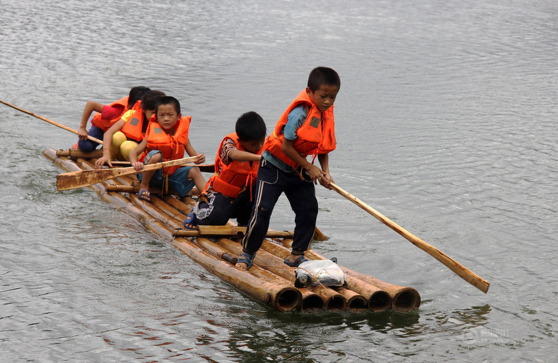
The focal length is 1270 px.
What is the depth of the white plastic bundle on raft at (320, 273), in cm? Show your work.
Opposite edges: (294, 275), (345, 275)
True size ~ 37.7 cm
Size in the image = 345 - 294 = 51 px
Depth = focal length * true size / size in the image = 1270 * 37.7 / 51 = 938.8 cm
